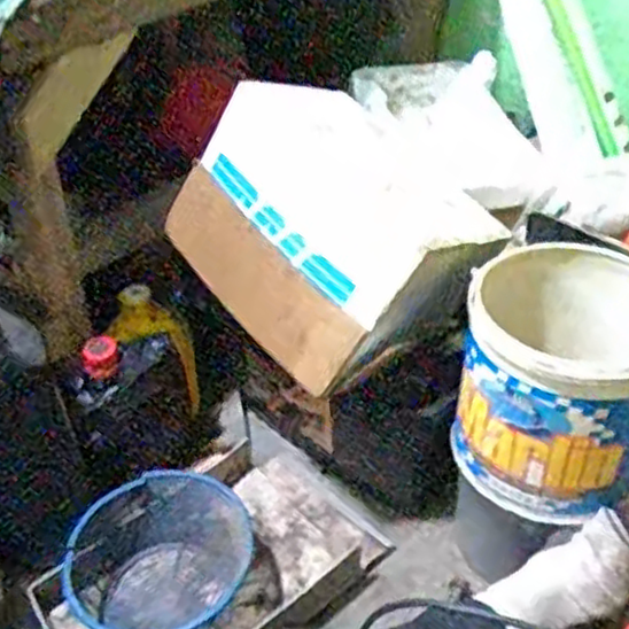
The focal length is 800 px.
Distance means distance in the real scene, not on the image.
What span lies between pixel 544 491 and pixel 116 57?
22.09 inches

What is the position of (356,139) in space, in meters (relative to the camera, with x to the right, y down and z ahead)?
(0.043, -0.182, 0.824)

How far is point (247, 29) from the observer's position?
0.873m

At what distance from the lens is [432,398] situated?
89.9cm

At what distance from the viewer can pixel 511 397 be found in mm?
686

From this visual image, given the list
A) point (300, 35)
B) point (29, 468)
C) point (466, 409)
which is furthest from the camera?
point (300, 35)

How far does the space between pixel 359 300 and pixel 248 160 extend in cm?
18.4

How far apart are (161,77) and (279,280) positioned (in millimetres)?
252

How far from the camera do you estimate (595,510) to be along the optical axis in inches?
29.25

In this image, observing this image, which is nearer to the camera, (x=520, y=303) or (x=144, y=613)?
(x=520, y=303)

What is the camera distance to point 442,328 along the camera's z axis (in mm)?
873

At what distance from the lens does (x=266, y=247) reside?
0.767 m

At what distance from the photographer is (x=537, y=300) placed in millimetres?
783

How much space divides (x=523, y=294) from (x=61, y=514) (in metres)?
0.557

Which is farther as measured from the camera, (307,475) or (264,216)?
(307,475)

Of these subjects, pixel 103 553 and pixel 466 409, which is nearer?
pixel 466 409

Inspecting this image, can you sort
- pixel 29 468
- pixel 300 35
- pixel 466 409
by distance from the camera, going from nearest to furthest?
pixel 466 409 < pixel 29 468 < pixel 300 35

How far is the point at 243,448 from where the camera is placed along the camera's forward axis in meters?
1.006

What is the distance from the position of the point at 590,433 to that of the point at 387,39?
0.605 meters

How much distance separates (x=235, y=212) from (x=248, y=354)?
12.22 inches

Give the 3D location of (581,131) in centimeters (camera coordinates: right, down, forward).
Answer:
(33.2, -22.9, 100.4)

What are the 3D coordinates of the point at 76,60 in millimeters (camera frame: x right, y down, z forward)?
(-220, -234, 715)

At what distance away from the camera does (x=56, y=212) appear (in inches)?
31.77
